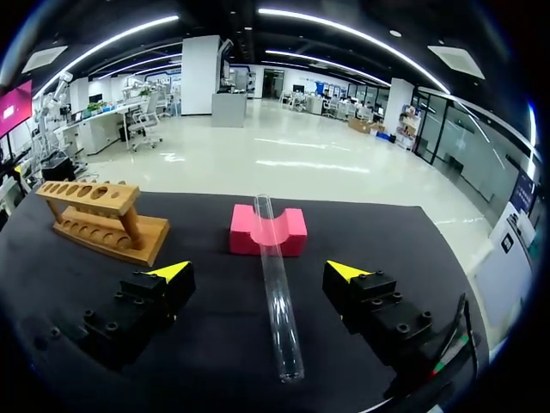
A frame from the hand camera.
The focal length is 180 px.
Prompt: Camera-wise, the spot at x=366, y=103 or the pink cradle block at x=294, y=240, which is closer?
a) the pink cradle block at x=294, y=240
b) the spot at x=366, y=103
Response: a) the pink cradle block at x=294, y=240

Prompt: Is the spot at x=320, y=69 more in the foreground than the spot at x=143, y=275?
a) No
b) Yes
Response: a) No

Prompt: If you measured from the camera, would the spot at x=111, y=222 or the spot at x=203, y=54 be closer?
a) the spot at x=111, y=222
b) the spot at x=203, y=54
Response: a) the spot at x=111, y=222

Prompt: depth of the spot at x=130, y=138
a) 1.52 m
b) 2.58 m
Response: b) 2.58 m

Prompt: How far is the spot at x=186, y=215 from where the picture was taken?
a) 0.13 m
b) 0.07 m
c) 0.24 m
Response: c) 0.24 m

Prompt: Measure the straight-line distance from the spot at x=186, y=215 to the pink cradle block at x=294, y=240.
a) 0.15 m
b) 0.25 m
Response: a) 0.15 m

